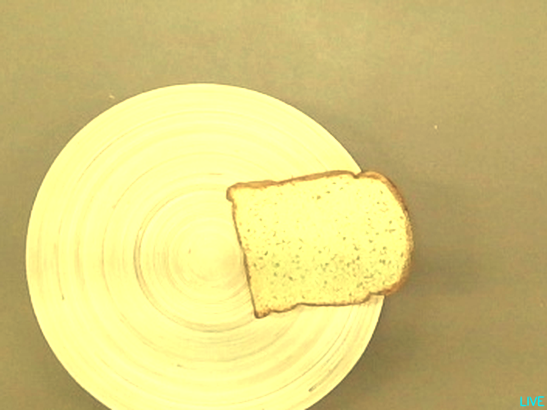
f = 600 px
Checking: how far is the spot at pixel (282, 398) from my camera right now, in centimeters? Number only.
51.4
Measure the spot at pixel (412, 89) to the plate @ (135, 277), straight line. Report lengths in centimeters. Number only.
29.1
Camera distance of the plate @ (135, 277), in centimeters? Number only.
52.8
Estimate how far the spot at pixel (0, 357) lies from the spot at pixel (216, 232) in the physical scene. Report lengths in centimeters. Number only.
23.0
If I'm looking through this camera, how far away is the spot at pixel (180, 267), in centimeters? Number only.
53.0
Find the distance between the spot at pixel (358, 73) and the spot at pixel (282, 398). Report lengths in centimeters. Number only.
28.7
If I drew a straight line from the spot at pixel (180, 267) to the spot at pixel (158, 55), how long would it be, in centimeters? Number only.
18.5
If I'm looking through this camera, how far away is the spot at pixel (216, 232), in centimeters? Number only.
52.4
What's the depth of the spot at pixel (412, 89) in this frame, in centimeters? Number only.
51.3
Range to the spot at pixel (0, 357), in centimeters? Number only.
55.1
